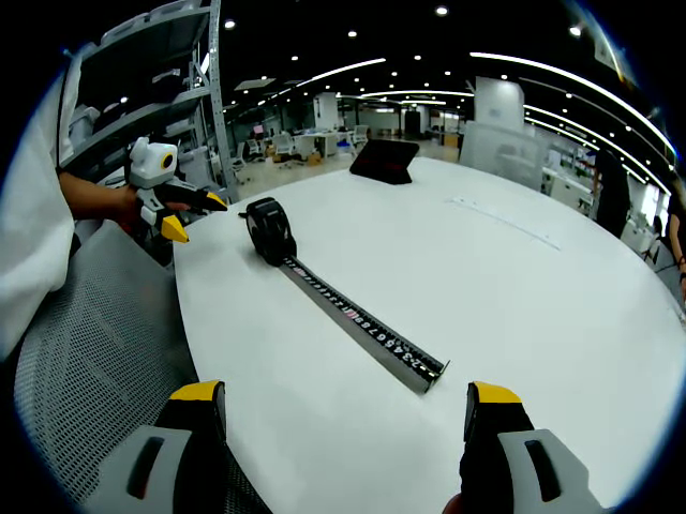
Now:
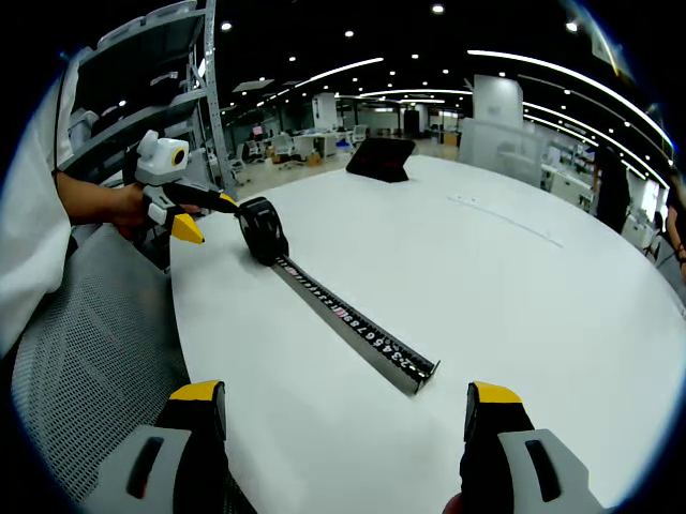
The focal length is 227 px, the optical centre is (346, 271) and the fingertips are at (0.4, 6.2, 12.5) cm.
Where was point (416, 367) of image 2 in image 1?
[426, 368]
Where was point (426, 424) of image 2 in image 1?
[427, 423]
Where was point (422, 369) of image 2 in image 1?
[432, 369]
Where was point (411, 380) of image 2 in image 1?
[421, 380]
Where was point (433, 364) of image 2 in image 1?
[443, 364]
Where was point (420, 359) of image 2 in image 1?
[430, 359]
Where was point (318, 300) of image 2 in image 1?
[329, 301]
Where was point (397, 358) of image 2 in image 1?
[407, 358]
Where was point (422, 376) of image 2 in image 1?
[432, 376]
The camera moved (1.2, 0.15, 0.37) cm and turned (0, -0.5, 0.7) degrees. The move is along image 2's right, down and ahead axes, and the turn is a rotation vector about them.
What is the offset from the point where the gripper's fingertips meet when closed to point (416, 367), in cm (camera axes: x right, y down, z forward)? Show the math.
Match in image 1: (426, 368)
Lens distortion: too large to triangulate
Depth: about 16.0 cm
Right of the camera: about 5.4 cm
Down from the camera: about 7.5 cm
Offset = (right, down, depth) - fingertips = (5.4, 7.5, 16.0) - (0.4, 6.2, 12.5) = (5.0, 1.3, 3.5) cm
Would the fingertips close on that exact spot? no
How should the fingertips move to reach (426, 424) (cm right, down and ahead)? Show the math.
Match in image 1: (427, 423)
Lens distortion: too large to triangulate
Depth: about 13.4 cm
Right of the camera: about 5.9 cm
Down from the camera: about 11.5 cm
Offset = (right, down, depth) - fingertips = (5.9, 11.5, 13.4) - (0.4, 6.2, 12.5) = (5.5, 5.3, 0.9) cm
Would the fingertips close on that exact spot? no
